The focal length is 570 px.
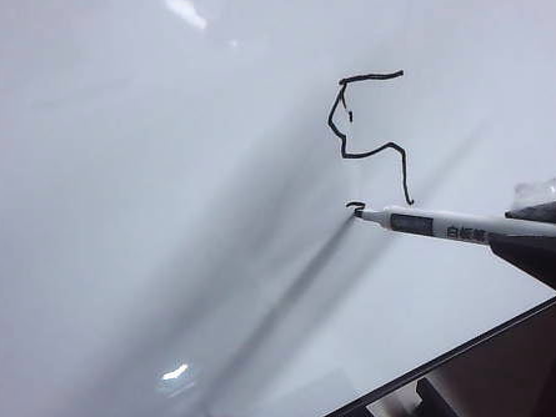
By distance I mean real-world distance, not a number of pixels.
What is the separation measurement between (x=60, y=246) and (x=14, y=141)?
5.7 cm

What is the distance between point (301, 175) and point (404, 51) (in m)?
0.085

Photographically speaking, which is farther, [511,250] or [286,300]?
[286,300]

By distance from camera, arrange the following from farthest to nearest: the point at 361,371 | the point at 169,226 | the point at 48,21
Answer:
the point at 361,371 > the point at 169,226 > the point at 48,21

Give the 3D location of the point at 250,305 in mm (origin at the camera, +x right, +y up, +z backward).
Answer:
(-17, -61, -356)

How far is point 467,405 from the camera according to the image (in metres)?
1.151

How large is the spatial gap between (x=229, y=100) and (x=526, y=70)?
20.3 cm

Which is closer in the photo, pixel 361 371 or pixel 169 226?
pixel 169 226

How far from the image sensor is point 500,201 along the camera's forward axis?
42.5cm

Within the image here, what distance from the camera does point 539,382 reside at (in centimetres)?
85.1

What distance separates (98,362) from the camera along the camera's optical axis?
0.321 metres

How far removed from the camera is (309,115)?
295mm

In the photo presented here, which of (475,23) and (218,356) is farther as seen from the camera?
(218,356)

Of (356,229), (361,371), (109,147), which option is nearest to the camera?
(109,147)

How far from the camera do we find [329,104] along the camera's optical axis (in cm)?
29.7

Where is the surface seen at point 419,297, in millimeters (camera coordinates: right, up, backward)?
(113, -72, -447)

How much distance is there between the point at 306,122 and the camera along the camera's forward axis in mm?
297

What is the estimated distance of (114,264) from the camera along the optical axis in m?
0.289

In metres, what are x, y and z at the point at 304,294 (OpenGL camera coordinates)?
(0.018, -0.057, -0.376)

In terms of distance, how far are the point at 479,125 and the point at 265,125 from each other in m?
0.157

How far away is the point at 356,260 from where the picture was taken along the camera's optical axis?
0.382 meters

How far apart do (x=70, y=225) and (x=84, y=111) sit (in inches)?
2.21

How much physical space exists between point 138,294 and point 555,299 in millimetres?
449
